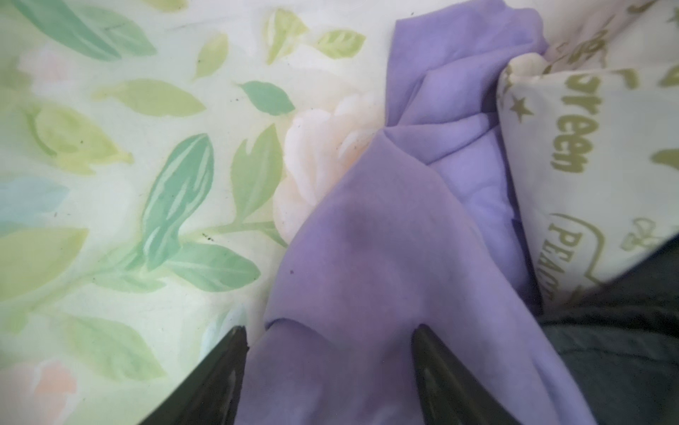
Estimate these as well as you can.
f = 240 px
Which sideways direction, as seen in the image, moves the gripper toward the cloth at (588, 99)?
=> right
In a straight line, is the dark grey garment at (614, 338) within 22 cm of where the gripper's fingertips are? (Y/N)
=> Y
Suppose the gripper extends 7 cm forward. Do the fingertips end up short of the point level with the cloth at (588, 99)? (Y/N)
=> N
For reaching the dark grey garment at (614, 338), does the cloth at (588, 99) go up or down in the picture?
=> down
